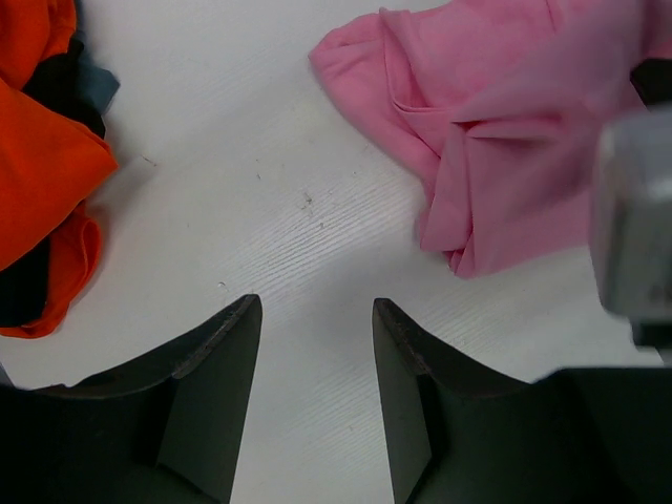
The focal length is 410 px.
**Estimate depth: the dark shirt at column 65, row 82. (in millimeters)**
Close to 292 mm.

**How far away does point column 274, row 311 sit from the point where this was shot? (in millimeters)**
Around 326 mm.

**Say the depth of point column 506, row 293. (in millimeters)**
The depth is 319 mm.

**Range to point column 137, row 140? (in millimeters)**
That's 327 mm.

